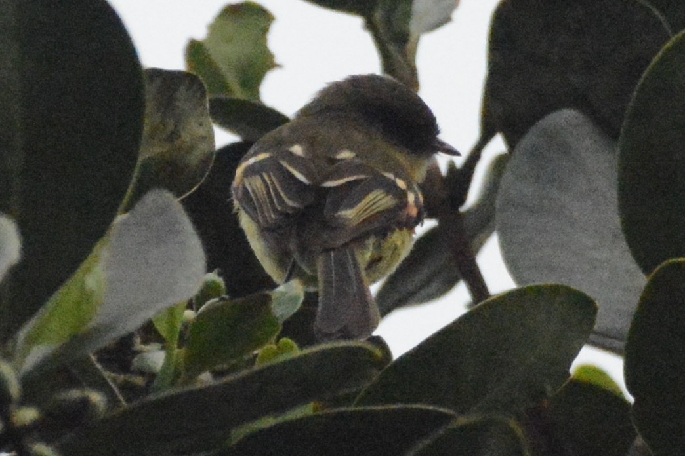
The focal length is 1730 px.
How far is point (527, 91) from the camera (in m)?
0.382
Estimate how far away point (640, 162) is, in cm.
32.1
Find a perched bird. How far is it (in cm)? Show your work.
Pixel: (339, 195)
Edge pixels: (316, 333), (374, 75)
Apparent size = sqrt((374 - 316)^2 + (333 - 75)^2) = 264 px
Actual size ≈ 8.2 cm
Distance = focal length * actual size / apparent size = 1730 * 8.2 / 264 = 53.7 cm
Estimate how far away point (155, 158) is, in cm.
33.6
